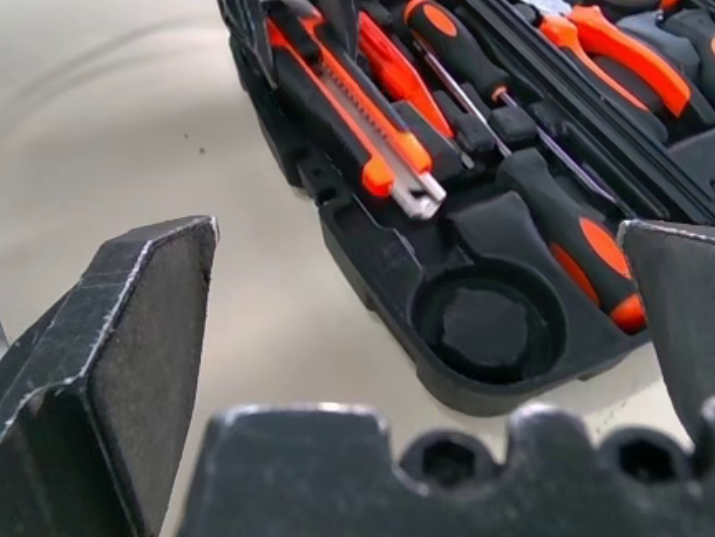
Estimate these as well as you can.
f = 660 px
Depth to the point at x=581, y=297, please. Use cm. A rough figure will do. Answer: 24
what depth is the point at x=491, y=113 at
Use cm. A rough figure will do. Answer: 30
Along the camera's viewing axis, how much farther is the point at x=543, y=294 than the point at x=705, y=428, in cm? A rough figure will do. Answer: 20
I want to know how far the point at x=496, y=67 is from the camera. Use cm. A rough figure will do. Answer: 33
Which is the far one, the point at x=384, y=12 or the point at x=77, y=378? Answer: point at x=384, y=12
